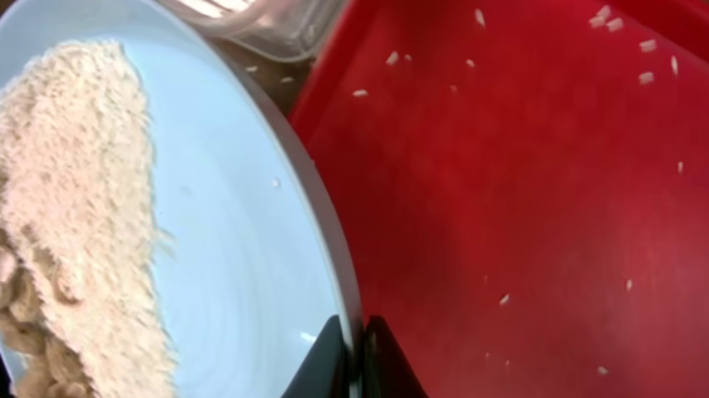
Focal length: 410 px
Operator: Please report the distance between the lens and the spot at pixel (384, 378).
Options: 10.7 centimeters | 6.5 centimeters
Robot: 6.5 centimeters
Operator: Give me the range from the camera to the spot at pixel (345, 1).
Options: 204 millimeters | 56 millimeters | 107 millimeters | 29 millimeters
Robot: 204 millimeters
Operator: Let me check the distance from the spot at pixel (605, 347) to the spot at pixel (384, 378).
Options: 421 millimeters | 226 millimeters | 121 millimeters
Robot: 226 millimeters
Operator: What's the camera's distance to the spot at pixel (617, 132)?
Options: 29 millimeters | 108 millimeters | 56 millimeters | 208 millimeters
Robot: 208 millimeters
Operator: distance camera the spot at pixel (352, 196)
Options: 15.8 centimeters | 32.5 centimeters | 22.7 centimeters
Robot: 22.7 centimeters
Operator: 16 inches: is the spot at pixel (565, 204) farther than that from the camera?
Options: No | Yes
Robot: No
